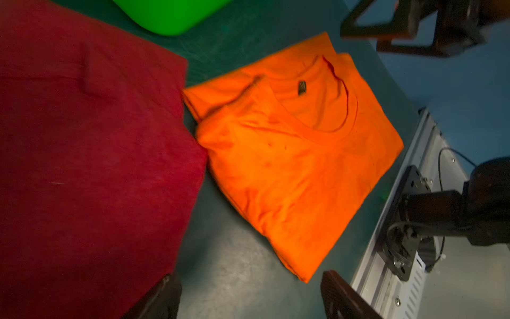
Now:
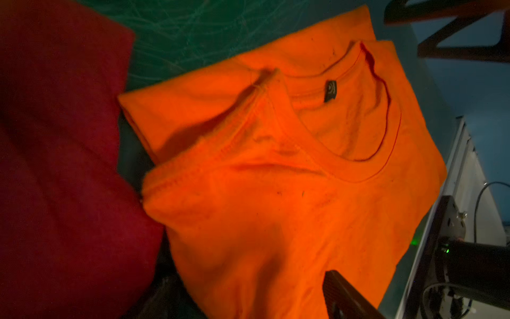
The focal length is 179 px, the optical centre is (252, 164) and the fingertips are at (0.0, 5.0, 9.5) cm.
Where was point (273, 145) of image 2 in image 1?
[264, 117]
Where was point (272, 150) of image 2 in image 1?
[263, 120]
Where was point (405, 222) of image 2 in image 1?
[366, 175]
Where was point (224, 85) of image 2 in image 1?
[234, 84]
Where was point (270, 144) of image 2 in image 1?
[262, 116]
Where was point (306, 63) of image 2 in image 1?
[284, 71]
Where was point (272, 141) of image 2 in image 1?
[264, 115]
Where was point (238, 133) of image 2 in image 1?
[243, 107]
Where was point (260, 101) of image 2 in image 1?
[254, 91]
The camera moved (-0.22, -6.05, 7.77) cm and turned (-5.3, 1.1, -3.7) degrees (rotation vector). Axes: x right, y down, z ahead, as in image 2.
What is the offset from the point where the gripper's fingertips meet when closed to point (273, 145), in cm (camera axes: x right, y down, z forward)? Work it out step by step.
In image 1: (264, 117)
Lens distortion: small, but non-square pixels can throw off triangulation
Estimated depth ≈ 11.5 cm
Right of the camera = (x − centre x) × depth / focal length = (273 − 252) × 11.5 / 179 = 1.3 cm
Down from the camera = (y − centre y) × depth / focal length = (145 − 164) × 11.5 / 179 = -1.2 cm
From the fingertips = (right, down, depth) − fingertips = (1.3, -1.2, 11.5) − (0.0, 5.0, 9.5) = (1.3, -6.2, 2.0) cm
Is that point where the fingertips would close? no
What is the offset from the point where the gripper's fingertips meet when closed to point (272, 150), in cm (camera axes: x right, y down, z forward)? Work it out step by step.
In image 1: (263, 120)
Lens distortion: small, but non-square pixels can throw off triangulation
Estimated depth ≈ 11.5 cm
Right of the camera = (x − centre x) × depth / focal length = (272 − 252) × 11.5 / 179 = 1.3 cm
Down from the camera = (y − centre y) × depth / focal length = (150 − 164) × 11.5 / 179 = -0.9 cm
From the fingertips = (right, down, depth) − fingertips = (1.3, -0.9, 11.5) − (0.0, 5.0, 9.5) = (1.3, -5.9, 2.0) cm
Is that point where the fingertips would close? no
